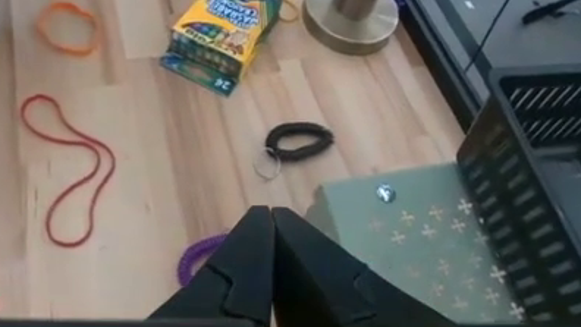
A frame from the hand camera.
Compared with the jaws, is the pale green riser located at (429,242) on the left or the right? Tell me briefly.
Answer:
Going by the photo, right.
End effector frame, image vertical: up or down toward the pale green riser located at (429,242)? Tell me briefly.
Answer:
Down.
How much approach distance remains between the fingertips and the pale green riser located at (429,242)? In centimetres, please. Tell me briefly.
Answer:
Looks like 8.3 centimetres.
